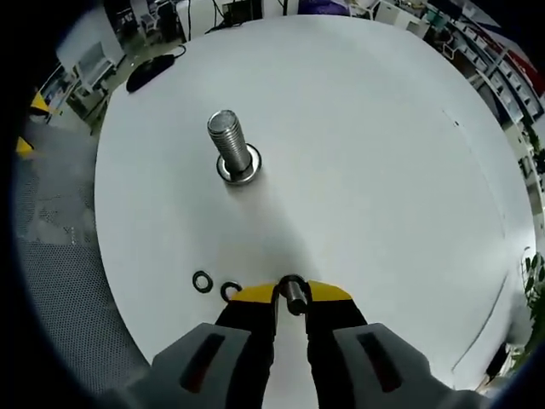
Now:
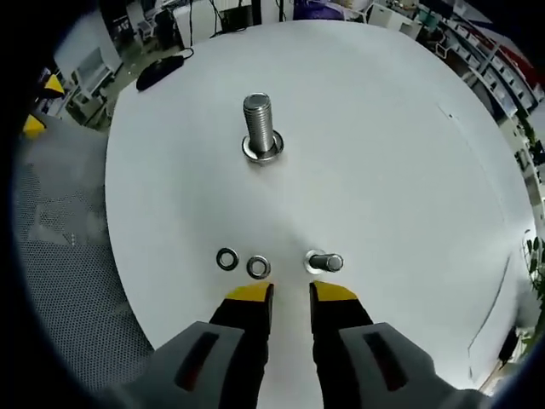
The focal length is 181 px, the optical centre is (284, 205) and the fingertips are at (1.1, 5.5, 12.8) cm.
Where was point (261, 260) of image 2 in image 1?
[233, 285]
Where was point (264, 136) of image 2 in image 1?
[238, 157]
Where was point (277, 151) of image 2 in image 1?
[253, 171]
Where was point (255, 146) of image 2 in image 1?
[231, 167]
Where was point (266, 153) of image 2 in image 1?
[243, 173]
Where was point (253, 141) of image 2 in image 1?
[227, 162]
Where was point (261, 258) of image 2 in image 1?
[234, 284]
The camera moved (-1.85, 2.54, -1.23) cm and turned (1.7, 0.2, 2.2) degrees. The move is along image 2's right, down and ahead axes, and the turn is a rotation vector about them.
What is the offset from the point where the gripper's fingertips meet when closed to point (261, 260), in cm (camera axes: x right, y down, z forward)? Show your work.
Same point in image 1: (233, 285)
Lens distortion: too large to triangulate
Estimated depth ≈ 14.0 cm
Right of the camera ≈ -1.9 cm
Down from the camera ≈ 4.4 cm
Offset = (right, down, depth) - fingertips = (-1.9, 4.4, 14.0) - (1.1, 5.5, 12.8) = (-3.0, -1.1, 1.2) cm
Is that point where the fingertips would close? maybe
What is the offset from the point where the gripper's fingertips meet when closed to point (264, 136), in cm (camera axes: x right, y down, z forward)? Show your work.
Same point in image 1: (238, 157)
Lens distortion: small
With the camera's turn undone = (238, 157) rotated by (-1.7, -0.2, -2.2) degrees = (236, 164)
Disparity in x = 236 - 264 = -28 px
Pixels from centre = 236 - 284 = -48 px
Depth = (focal length · move right - pixels from centre · move ahead) / disparity = (181 · (-1.85) - (-48) · (-1.23)) / (-28) = (-334.85 - 59.04) / (-28) = -393.89 / (-28) = 14.1 cm
Right of the camera ≈ -1.7 cm
Down from the camera ≈ -5.6 cm
Offset = (right, down, depth) - fingertips = (-1.7, -5.6, 14.1) - (1.1, 5.5, 12.8) = (-2.8, -11.1, 1.3) cm
Is that point where the fingertips would close? no
